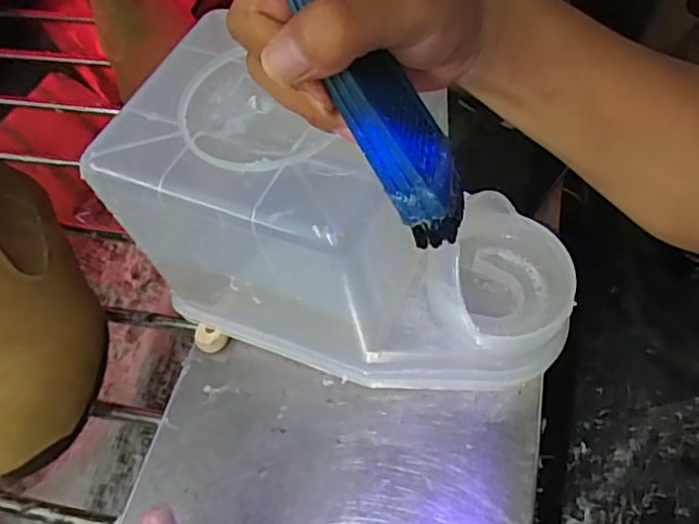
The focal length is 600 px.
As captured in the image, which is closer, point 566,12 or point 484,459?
point 566,12

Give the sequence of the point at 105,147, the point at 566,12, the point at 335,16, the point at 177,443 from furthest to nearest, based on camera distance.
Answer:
the point at 177,443, the point at 105,147, the point at 566,12, the point at 335,16

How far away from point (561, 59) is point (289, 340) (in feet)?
0.768

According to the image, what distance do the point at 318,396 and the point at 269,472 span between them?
2.07 inches

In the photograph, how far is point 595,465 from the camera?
40.5cm

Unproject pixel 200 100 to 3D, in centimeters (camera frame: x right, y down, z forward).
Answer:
(-7.3, -8.2, 30.8)

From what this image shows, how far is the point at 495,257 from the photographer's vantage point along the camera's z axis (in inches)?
14.85

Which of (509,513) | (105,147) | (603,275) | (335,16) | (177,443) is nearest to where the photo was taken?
(335,16)

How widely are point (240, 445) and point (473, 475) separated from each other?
145 millimetres

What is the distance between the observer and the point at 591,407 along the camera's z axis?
44.2cm

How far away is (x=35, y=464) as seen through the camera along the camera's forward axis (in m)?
0.417

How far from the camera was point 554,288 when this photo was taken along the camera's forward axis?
35.6 centimetres

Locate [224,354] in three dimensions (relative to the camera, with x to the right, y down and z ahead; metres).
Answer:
(-0.082, 0.062, 0.431)

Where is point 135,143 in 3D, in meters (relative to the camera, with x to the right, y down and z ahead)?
(-0.101, -0.058, 0.301)

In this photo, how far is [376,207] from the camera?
0.267 metres

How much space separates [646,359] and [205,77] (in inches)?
14.39

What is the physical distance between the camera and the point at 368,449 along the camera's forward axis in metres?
0.376

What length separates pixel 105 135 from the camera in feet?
1.000

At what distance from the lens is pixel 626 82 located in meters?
0.275

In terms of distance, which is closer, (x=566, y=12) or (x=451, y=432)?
(x=566, y=12)

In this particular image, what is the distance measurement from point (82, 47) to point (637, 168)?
87.5 cm

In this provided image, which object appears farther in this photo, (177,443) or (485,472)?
(177,443)

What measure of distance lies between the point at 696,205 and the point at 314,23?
22.9cm
